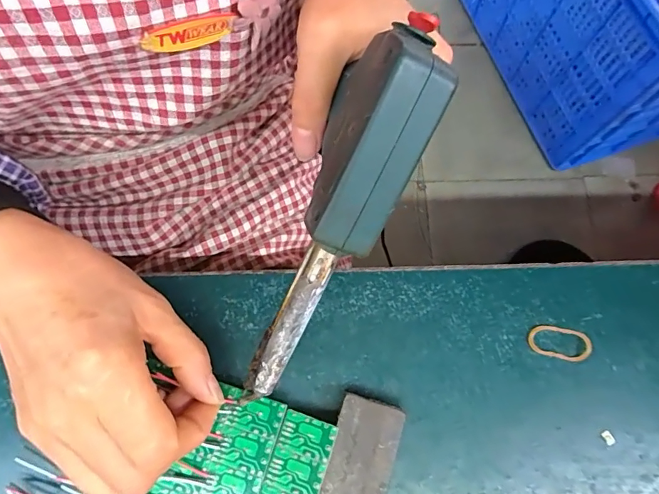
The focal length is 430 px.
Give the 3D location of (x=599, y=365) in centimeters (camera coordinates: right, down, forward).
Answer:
(15.9, 7.0, 25.0)

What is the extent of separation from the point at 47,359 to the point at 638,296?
0.317 m

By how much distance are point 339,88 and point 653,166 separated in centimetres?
120.4

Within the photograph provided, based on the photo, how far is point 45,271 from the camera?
183 millimetres

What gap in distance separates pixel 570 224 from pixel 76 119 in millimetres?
1040

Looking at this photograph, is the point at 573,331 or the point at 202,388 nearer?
the point at 202,388

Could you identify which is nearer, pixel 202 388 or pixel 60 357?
pixel 60 357

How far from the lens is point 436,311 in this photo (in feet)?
0.847

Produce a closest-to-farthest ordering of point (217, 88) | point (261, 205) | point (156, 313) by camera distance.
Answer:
point (156, 313)
point (217, 88)
point (261, 205)

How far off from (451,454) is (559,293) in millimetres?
116

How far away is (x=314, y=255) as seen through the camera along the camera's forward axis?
18.3 cm

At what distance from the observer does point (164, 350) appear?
0.205 metres

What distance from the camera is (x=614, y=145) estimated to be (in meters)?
1.026

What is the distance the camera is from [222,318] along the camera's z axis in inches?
10.03

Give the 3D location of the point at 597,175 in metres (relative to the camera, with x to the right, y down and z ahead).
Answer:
(0.681, -0.182, 1.081)

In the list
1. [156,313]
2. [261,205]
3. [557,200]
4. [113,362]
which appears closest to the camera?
[113,362]

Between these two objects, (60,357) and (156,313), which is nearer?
(60,357)

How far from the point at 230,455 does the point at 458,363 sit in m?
0.137

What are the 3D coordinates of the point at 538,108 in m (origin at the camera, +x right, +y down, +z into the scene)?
(0.515, -0.342, 1.049)

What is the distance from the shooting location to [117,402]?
167 millimetres

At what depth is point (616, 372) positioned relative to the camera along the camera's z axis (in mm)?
249

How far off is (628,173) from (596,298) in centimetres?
103.3

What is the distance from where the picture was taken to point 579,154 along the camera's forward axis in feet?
3.330
